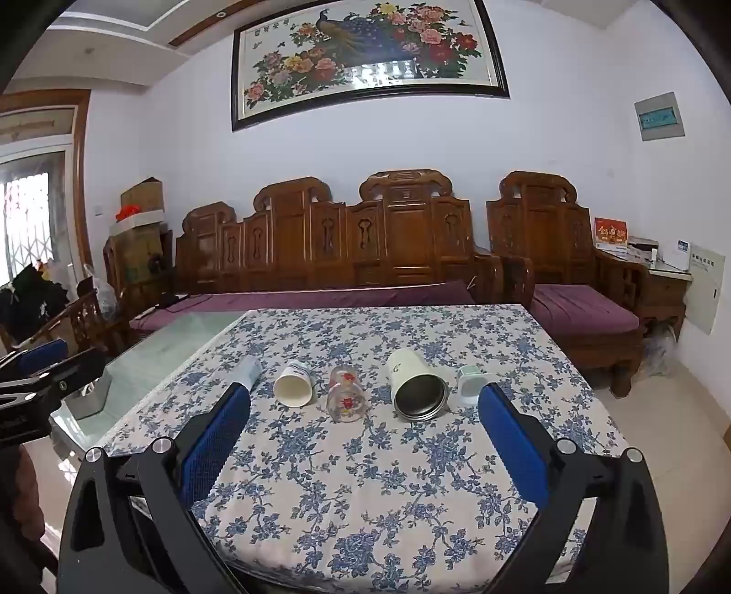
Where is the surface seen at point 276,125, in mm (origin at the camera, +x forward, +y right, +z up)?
(1487, -569, 1188)

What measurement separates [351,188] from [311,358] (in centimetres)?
122.2

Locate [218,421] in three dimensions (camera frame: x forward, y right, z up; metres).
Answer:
(0.082, -0.050, -0.039)

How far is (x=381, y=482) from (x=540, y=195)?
1.646 m

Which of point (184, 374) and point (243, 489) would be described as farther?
point (184, 374)

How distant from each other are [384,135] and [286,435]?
158.3 centimetres

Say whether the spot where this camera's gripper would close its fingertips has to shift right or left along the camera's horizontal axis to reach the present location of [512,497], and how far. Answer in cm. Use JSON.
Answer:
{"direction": "right", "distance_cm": 18.9}

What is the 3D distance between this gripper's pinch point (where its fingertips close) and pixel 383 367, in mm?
488

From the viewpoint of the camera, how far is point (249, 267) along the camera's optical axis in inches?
68.38

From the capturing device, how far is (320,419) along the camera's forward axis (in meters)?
0.462

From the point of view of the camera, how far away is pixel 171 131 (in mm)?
1600

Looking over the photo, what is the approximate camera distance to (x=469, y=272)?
1452 millimetres

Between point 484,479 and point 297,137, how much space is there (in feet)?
6.098

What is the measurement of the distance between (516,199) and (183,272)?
2363mm

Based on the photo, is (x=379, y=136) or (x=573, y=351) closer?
(x=573, y=351)

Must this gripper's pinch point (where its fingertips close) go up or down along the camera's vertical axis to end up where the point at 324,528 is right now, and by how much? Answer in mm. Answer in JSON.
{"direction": "down", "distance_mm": 228}

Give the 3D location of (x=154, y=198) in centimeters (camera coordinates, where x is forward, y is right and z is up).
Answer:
(171.6, -173.8, 91.2)

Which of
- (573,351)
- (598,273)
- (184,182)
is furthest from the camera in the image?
(184,182)

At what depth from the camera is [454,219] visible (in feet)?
4.741

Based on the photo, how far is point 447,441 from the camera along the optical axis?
38.5 centimetres

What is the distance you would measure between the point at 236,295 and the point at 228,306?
0.219 metres

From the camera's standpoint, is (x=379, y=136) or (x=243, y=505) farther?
(x=379, y=136)

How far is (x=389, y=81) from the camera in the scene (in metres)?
1.269

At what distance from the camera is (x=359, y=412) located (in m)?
0.468

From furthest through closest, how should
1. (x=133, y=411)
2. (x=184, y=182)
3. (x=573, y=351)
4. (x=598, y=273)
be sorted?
(x=184, y=182)
(x=598, y=273)
(x=573, y=351)
(x=133, y=411)

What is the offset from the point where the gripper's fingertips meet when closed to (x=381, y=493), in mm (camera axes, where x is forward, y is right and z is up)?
(181, 21, -205)

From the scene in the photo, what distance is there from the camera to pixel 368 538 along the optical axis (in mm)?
246
